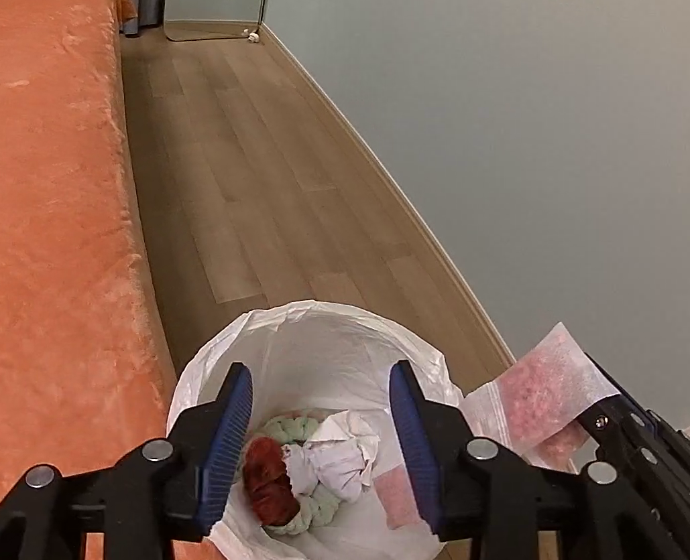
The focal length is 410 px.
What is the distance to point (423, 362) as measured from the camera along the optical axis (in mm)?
381

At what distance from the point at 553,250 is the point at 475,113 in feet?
1.249

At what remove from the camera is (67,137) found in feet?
1.441

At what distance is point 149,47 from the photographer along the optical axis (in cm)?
149.8

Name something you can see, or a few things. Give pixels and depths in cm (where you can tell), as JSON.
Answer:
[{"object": "lined bin", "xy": [318, 325], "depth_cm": 38.2}, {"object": "red scrunchie", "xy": [271, 482]}]

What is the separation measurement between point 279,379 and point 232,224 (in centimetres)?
71.9

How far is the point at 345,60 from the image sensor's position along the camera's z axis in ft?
4.283

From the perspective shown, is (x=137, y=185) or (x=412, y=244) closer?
(x=137, y=185)

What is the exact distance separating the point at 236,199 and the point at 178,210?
0.563 feet

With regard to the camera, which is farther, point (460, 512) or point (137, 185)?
point (137, 185)

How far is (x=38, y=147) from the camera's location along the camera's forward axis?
0.414 m

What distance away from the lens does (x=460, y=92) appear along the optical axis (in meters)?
0.944

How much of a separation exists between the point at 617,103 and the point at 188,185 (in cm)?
108.9

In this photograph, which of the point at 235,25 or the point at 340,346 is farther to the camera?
the point at 235,25

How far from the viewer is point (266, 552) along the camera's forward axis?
24.2 centimetres

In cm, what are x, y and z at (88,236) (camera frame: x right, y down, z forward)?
(-27.0, -4.4, 37.4)

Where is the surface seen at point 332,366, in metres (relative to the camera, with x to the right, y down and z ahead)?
(-0.013, 0.094, 0.440)

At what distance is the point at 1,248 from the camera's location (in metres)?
0.325
